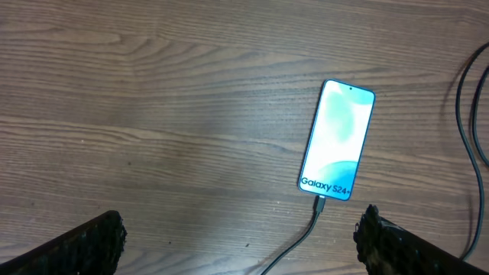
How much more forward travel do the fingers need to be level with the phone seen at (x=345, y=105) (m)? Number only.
0.255
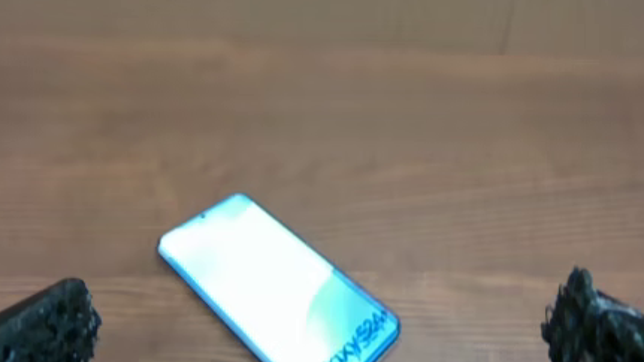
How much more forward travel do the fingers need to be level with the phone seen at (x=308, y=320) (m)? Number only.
0.138
